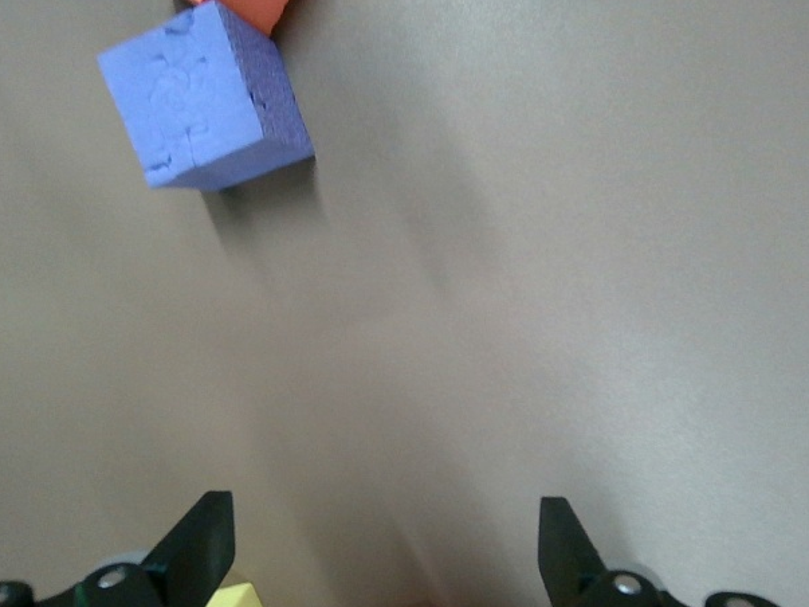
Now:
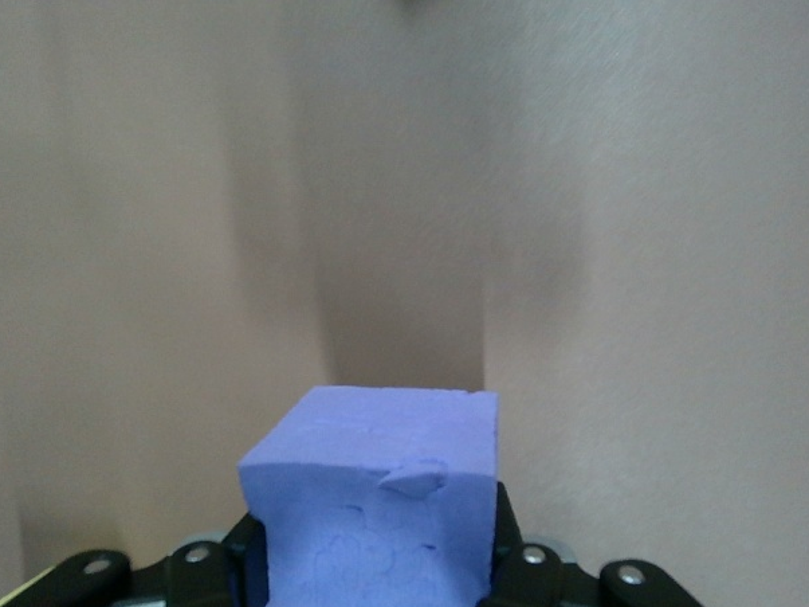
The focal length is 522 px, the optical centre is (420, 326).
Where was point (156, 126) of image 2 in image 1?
[126, 254]
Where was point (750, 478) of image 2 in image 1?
[633, 338]
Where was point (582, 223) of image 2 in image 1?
[447, 207]
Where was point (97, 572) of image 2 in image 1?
on the gripper
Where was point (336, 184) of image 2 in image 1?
[268, 246]
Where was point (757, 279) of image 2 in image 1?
[579, 199]
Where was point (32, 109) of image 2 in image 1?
[34, 275]
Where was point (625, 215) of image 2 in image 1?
[473, 190]
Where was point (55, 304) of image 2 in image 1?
[105, 408]
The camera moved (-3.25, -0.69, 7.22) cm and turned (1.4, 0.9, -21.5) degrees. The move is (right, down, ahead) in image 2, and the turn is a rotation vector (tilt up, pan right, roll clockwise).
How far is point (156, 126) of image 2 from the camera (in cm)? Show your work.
Match in image 1: (126, 254)
Lens distortion: small
With the camera's turn undone = (126, 254) rotated by (-1.4, -0.9, 21.5) degrees = (162, 162)
Shift in y = 162 − 126 = 36 px
Pixels from centre = 162 − 326 = -164 px
Depth = (focal length × move down − pixels from centre × move ahead) / shift = (522 × (-0.69) − (-164) × 7.22) / 36 = (-360.18 − (-1184.08)) / 36 = 823.9 / 36 = 22.9 cm
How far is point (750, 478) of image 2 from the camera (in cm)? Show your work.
Match in image 1: (633, 338)
Lens distortion: small
With the camera's turn undone = (633, 338) rotated by (-1.4, -0.9, 21.5) degrees = (603, 426)
Shift in x = 603 − 750 = -147 px
Pixels from centre = 603 − 420 = 183 px
Depth = (focal length × move right − pixels from centre × move ahead) / shift = (522 × (-3.25) − 183 × 7.22) / (-147) = (-1696.5 − 1321.26) / (-147) = -3017.76 / (-147) = 20.5 cm
